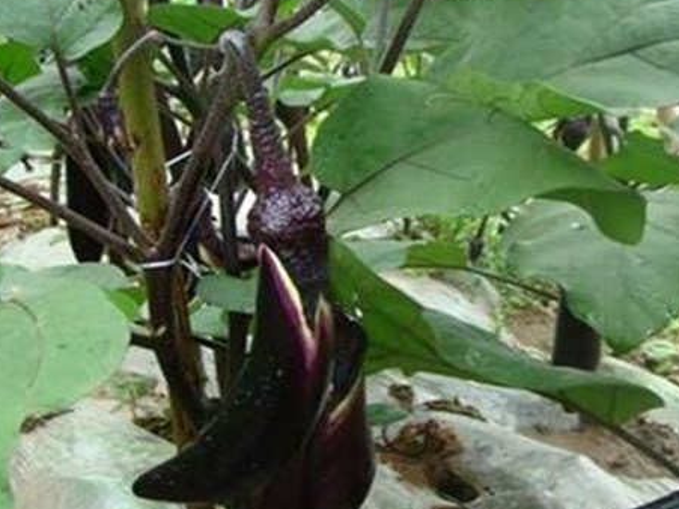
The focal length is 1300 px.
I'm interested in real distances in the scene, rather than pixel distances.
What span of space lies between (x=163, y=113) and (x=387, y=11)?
0.14 metres

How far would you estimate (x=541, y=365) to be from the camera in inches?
24.7

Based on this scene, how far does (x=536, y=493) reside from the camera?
0.90 metres

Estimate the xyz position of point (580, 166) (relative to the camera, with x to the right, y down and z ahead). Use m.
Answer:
(0.09, -0.03, 0.50)

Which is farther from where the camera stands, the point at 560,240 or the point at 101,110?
the point at 560,240

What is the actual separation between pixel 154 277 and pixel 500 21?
0.19 m

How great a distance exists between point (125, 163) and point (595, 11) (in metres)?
0.25

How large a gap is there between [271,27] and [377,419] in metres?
0.26

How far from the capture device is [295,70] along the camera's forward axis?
1.10 m

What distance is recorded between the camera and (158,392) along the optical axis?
1.06 m

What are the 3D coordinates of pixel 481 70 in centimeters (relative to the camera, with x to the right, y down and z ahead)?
(6, -8, 54)

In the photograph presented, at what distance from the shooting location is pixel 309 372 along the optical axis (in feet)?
1.29

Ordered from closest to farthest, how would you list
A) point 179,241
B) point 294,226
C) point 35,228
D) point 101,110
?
point 294,226 < point 179,241 < point 101,110 < point 35,228

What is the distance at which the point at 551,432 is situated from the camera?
112cm

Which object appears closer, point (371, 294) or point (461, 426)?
point (371, 294)

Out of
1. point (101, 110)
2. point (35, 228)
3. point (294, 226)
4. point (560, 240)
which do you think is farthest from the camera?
point (35, 228)

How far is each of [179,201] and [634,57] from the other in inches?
8.1

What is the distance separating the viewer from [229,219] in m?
0.57

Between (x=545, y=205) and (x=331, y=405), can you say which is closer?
(x=331, y=405)

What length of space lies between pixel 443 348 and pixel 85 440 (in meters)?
0.43

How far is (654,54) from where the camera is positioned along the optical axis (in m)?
0.54

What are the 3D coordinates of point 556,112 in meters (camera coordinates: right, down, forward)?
(0.08, -0.06, 0.50)

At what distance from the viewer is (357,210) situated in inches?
21.3
